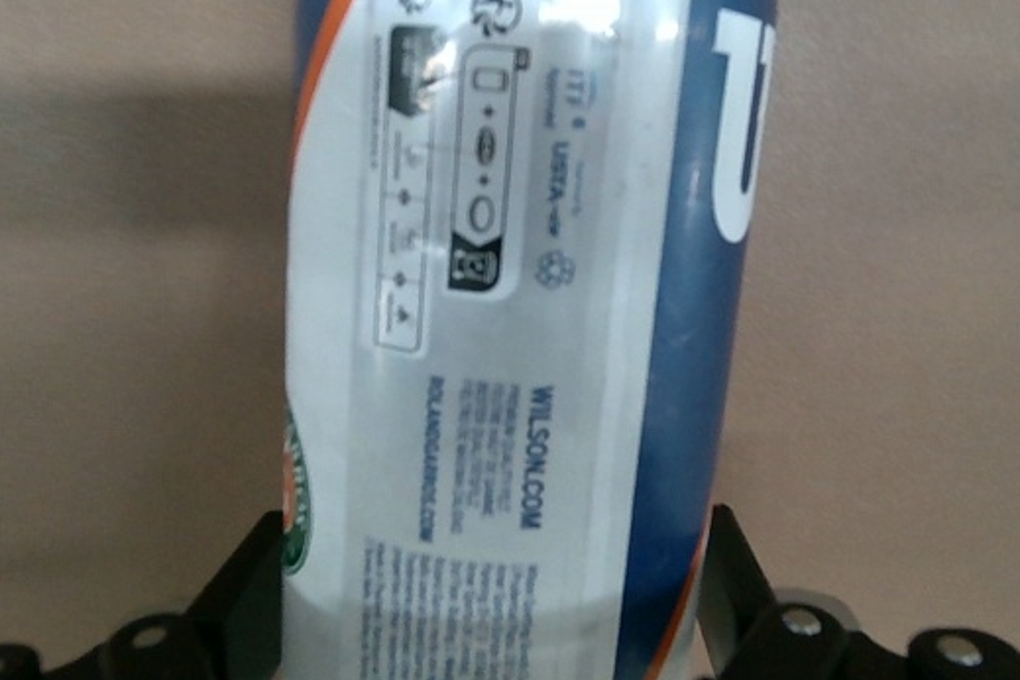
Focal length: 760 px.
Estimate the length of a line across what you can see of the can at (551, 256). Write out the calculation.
Physical size: about 6.2 cm
Edges: (290, 252), (744, 260)
Size in the image = sqrt((744 - 290)^2 + (260 - 252)^2) = 454 px
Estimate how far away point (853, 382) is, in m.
0.173
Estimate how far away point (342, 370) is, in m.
0.102
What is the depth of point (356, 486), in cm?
10.4
